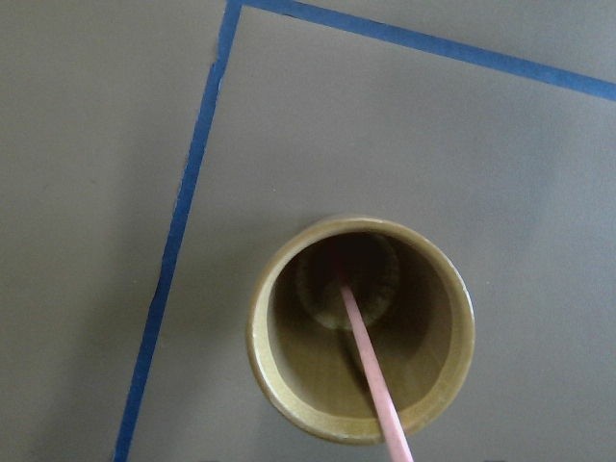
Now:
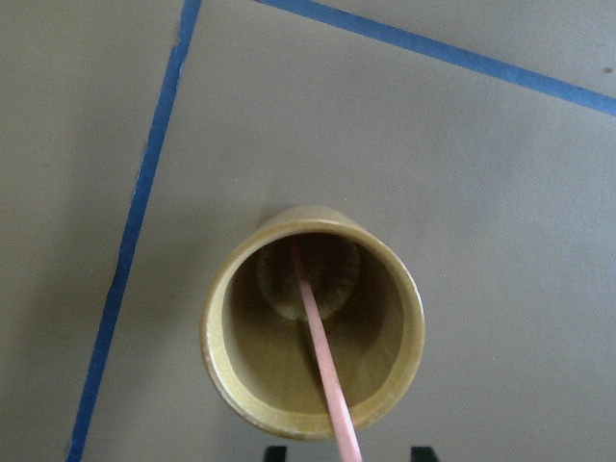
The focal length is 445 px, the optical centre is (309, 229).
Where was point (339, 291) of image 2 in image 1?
[379, 299]
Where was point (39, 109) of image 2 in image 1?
[87, 127]
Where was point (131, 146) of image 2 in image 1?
[173, 160]
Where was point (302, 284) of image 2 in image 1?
[343, 290]
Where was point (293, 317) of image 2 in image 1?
[333, 326]
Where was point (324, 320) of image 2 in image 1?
[367, 326]
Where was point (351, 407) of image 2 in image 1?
[400, 411]
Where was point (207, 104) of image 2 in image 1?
[245, 117]
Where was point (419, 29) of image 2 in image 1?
[453, 35]
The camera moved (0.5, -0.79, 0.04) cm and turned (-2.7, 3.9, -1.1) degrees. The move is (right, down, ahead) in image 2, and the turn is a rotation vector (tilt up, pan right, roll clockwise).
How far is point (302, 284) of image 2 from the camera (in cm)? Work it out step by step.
Match in image 1: (343, 290)
Lens distortion: small
Without the rotation = (343, 290) rotated by (2.7, -3.9, 1.1) degrees = (312, 269)
Disparity in y = 269 - 284 = -15 px
Pixels from centre = 269 - 229 = 40 px
Depth = (focal length * move down - pixels from centre * move ahead) / disparity = (445 * (-0.79) - 40 * 0.04) / (-15) = (-351.55 - 1.6) / (-15) = -353.15 / (-15) = 23.5 cm
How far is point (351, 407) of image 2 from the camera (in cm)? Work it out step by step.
Match in image 1: (400, 411)
Lens distortion: small
Without the rotation = (400, 411) rotated by (2.7, -3.9, 1.1) degrees = (364, 386)
Disparity in y = 386 - 407 = -21 px
Pixels from centre = 386 - 229 = 157 px
Depth = (focal length * move down - pixels from centre * move ahead) / disparity = (445 * (-0.79) - 157 * 0.04) / (-21) = (-351.55 - 6.28) / (-21) = -357.83 / (-21) = 17.0 cm
